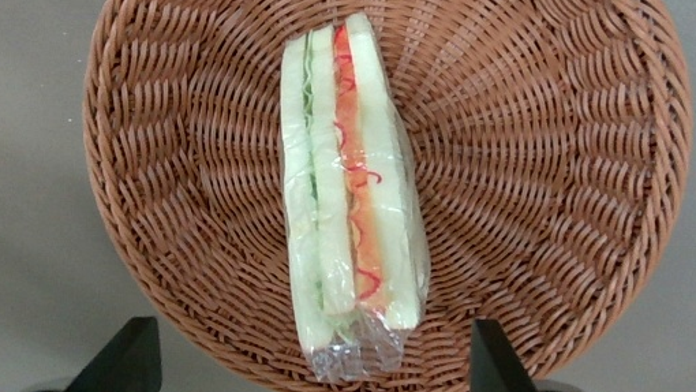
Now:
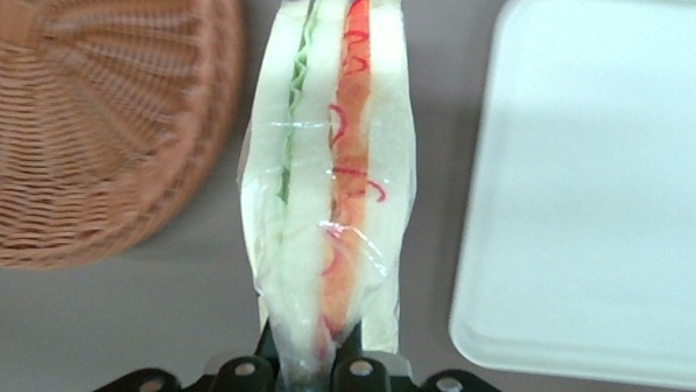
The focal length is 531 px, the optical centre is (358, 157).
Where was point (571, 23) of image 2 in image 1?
out of view
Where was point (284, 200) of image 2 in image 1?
moved
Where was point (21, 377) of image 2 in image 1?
out of view
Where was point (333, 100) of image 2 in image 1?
moved
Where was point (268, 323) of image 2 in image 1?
on the gripper
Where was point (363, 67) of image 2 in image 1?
moved
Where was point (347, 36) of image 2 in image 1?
moved
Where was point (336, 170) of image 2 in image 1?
moved
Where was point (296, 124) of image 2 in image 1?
moved
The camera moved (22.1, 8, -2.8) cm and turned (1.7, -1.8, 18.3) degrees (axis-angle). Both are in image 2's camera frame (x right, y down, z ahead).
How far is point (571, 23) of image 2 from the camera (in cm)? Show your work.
Same point in image 1: out of view, so can't triangulate
Depth by eye ~ 31.8 cm
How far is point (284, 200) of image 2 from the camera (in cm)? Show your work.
Same point in image 1: it moved, so can't triangulate
Depth by eye ~ 14.1 cm
